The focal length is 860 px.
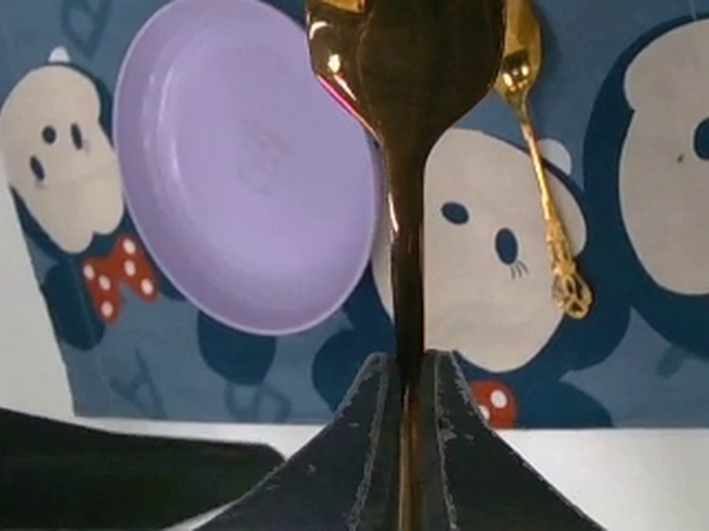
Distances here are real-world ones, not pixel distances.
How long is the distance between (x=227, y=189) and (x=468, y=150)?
17.3 cm

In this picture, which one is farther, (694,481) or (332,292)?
(332,292)

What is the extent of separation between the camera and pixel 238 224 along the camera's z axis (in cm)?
54.2

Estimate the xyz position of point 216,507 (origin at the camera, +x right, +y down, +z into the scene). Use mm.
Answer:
(-33, 59, 213)

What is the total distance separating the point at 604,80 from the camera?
0.379m

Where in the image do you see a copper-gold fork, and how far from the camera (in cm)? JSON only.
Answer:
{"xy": [418, 47], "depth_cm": 12.5}

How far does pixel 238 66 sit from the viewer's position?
0.502 meters

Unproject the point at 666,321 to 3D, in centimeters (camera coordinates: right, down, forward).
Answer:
(14.6, 2.6, 39.1)

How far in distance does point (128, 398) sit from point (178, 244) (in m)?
0.165

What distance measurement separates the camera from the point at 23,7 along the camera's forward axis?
0.614 metres

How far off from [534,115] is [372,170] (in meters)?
0.095

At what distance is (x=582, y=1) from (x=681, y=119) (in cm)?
6.9

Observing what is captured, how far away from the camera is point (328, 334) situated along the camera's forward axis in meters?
0.525

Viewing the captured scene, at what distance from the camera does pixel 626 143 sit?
381 millimetres

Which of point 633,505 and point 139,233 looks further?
point 139,233

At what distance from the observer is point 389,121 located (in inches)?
4.97

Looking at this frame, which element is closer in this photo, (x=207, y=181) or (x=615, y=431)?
(x=615, y=431)

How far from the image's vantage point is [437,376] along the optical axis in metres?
0.125
